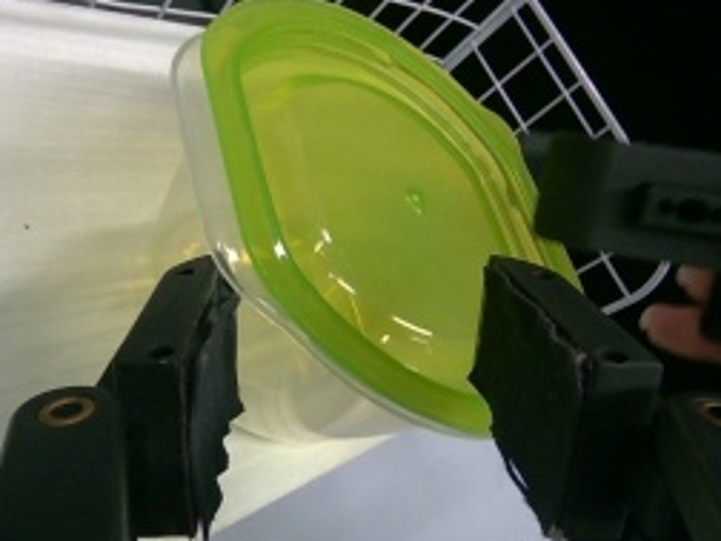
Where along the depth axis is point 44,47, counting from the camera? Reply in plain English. Depth: 0.403 m.
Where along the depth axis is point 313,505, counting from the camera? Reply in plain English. Depth: 0.388 m.
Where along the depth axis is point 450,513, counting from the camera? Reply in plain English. Depth: 0.464 m.
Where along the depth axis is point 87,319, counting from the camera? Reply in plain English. Depth: 0.329 m.
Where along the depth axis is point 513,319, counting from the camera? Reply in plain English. Depth: 0.102 m.
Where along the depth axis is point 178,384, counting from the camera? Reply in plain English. Depth: 0.074 m.
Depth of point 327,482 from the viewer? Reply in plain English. The depth is 0.405 m.
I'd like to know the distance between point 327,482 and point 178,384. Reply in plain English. Around 0.354 m, point to point.
